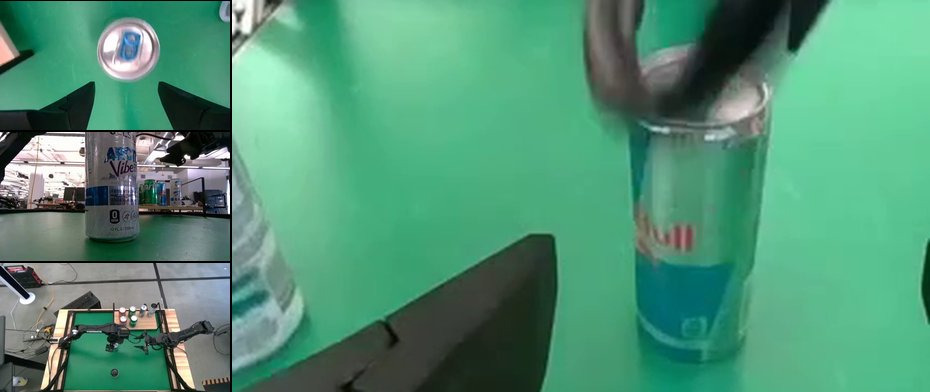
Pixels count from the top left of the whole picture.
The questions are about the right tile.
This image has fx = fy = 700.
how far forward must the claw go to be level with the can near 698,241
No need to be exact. 15 cm.
